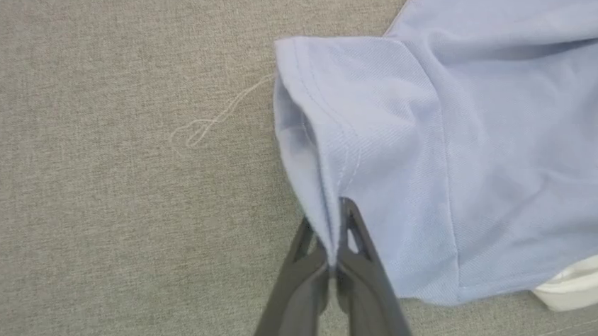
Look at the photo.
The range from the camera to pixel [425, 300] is 7 inches.
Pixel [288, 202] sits 7 inches from the camera.
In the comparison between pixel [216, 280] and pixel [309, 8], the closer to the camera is pixel [216, 280].
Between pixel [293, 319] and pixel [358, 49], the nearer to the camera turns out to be pixel [293, 319].
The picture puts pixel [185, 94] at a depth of 8 inches.
